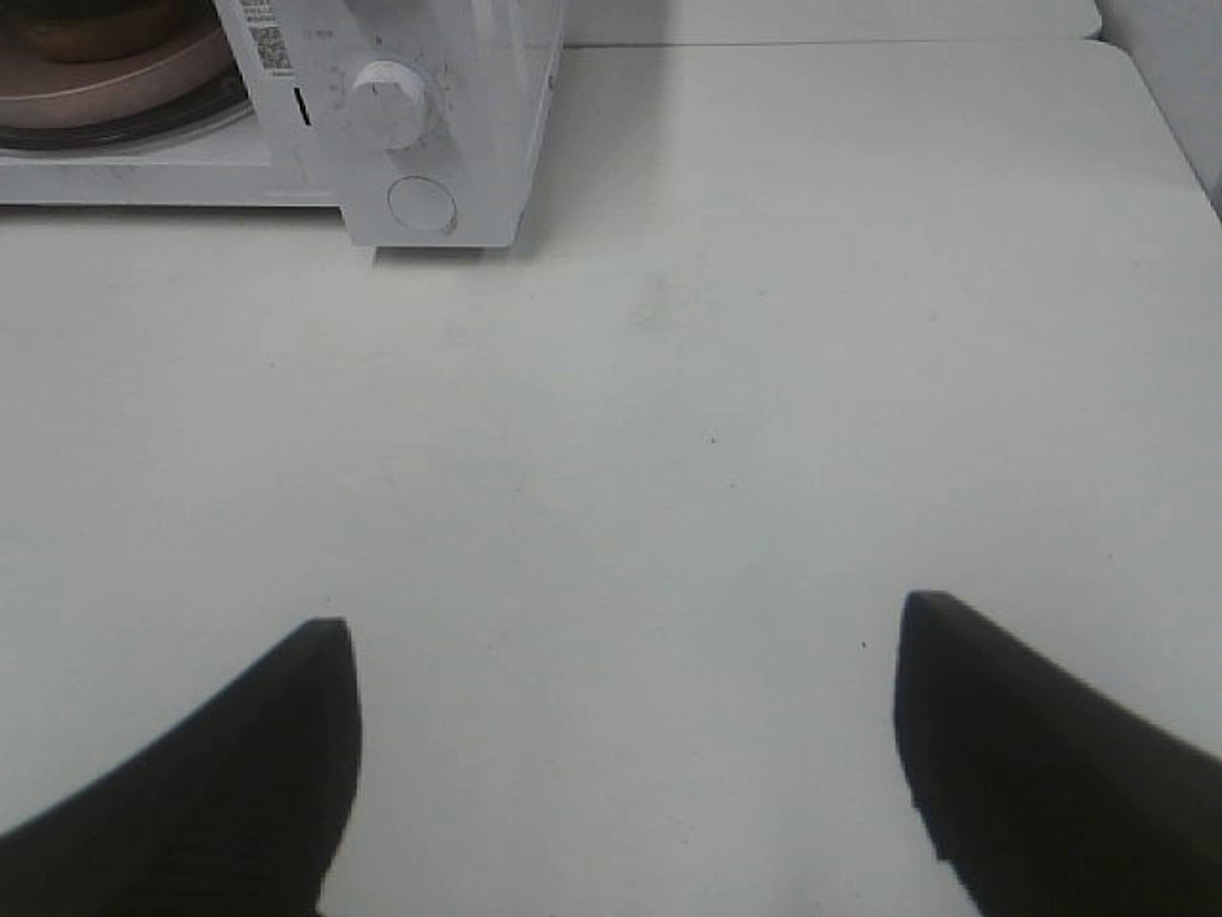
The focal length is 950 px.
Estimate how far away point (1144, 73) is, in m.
0.635
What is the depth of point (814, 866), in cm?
33.5
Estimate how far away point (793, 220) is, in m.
0.558
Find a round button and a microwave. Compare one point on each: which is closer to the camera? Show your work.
Round button: pixel (422, 205), depth ≈ 51.1 cm
Microwave: pixel (396, 113), depth ≈ 45.1 cm
Comparison: 45.1 < 51.1
Closer to the camera: microwave
